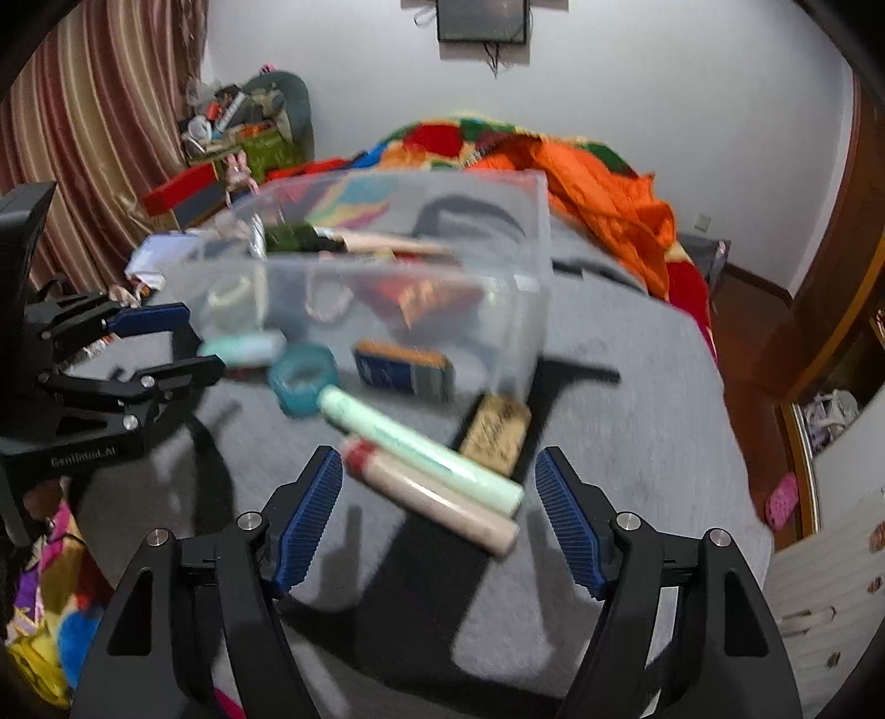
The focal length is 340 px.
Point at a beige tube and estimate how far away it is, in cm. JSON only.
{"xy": [432, 498], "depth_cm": 13.0}
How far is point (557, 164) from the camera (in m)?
0.399
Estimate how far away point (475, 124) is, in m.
0.740
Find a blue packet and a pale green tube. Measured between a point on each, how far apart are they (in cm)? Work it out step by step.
Blue packet: at (404, 371), depth ≈ 17.2 cm
Pale green tube: at (423, 443), depth ≈ 14.7 cm
Gap across the image ≈ 3.3 cm
Depth gap = 17.2 − 14.7 = 2.5 cm
Total distance = √(gap across the image² + depth gap²) = √(3.3² + 2.5²) = 4.1 cm
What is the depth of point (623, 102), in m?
1.033
